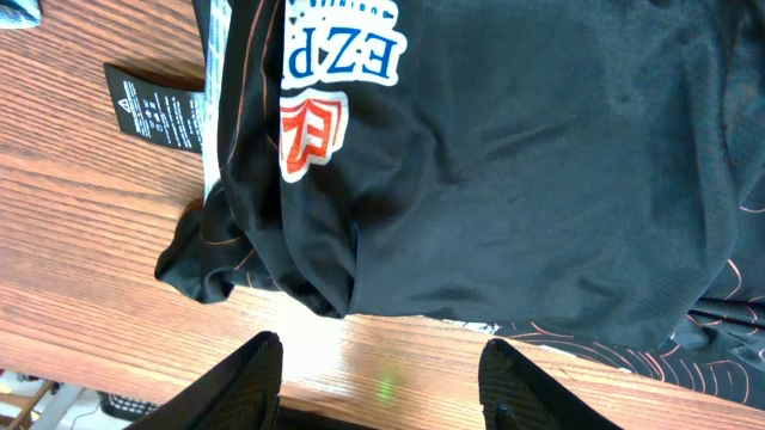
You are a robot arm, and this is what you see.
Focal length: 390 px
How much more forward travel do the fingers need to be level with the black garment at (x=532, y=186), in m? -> roughly 0.067 m
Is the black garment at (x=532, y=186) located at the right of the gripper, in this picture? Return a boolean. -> true
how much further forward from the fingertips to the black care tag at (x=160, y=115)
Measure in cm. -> roughly 8.4 cm
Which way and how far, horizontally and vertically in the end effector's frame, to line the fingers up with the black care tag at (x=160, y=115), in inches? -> 3.5 in left and 1.6 in up
